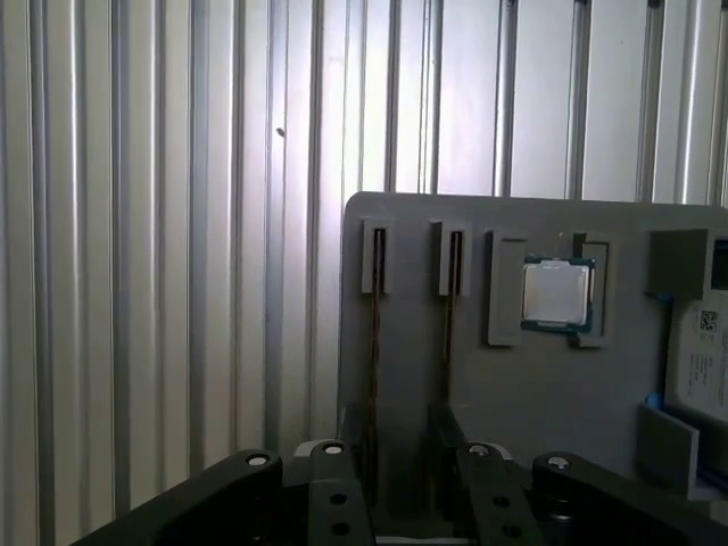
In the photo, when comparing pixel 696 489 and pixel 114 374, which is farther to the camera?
pixel 114 374

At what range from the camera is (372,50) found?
0.233 metres

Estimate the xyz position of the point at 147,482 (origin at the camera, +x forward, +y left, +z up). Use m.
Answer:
(0.242, 0.118, -0.111)

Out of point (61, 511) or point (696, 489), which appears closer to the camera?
point (696, 489)

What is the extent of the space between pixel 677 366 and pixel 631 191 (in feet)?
0.309

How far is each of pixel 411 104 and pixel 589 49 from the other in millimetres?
100

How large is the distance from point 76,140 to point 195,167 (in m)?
0.062

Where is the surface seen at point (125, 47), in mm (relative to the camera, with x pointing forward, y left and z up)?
(228, 123, 119)

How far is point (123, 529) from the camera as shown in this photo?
0.077 m

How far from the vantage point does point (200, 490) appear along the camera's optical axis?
0.090 metres

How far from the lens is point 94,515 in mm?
242

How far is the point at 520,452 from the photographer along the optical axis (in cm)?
23.8

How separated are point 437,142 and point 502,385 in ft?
0.434

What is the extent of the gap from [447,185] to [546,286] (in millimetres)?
72

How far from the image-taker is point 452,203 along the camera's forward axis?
0.230 metres

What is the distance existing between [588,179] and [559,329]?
0.082 meters

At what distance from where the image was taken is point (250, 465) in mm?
101

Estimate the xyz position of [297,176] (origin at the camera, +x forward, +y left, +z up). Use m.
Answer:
(0.235, 0.035, 0.053)

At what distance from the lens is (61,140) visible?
0.754ft

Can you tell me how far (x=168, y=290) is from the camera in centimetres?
23.6
